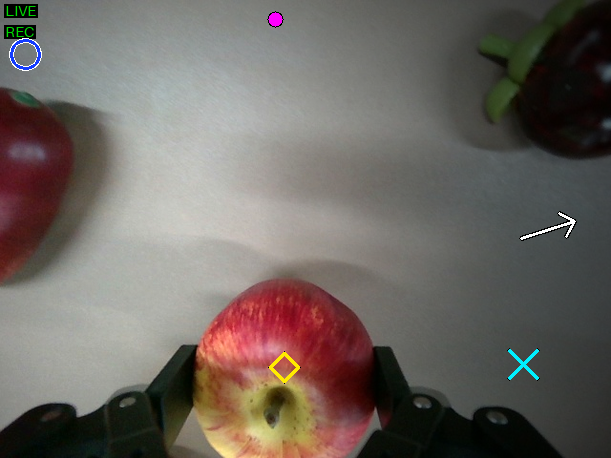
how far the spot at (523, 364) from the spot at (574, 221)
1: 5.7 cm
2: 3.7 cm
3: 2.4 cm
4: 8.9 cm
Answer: 4
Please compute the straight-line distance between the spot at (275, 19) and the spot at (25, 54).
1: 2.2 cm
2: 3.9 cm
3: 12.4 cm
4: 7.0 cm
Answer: 3
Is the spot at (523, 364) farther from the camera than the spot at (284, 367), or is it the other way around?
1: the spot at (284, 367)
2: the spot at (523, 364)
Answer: 2
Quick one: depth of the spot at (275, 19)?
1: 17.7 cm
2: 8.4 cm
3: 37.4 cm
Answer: 1
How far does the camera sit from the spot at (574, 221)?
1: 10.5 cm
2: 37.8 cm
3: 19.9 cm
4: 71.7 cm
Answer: 3
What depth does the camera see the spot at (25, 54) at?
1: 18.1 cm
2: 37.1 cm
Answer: 1
